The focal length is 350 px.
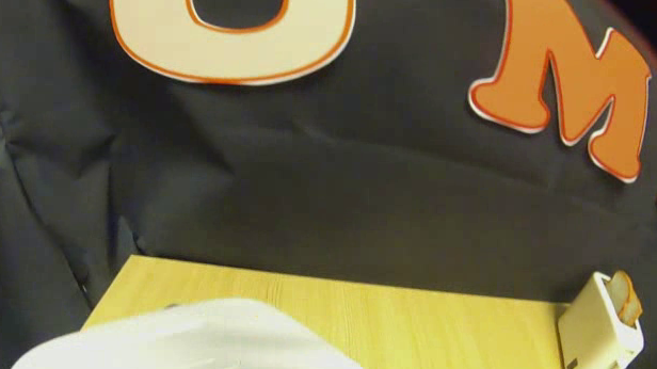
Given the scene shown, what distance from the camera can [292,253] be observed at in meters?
0.561

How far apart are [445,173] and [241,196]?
0.970 feet

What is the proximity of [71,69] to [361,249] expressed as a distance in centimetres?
55.2

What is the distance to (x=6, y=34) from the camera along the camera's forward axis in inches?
12.49

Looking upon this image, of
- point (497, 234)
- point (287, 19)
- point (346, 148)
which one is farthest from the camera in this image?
point (497, 234)

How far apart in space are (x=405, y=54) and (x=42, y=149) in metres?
0.560

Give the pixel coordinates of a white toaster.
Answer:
[601, 333]

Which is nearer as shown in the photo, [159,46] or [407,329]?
[159,46]

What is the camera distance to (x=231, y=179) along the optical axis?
480mm

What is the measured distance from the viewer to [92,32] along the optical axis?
353 mm

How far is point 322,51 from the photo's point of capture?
0.369 meters

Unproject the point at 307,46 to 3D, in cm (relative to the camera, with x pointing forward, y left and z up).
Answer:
(36.7, 0.9, 18.0)

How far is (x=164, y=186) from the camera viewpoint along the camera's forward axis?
0.489m

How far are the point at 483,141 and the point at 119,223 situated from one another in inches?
24.10

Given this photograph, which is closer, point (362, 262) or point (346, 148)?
point (346, 148)

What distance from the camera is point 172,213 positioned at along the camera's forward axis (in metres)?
0.513

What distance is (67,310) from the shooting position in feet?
1.678

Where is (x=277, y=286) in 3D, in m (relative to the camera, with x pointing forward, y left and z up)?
(0.567, 0.085, -0.201)
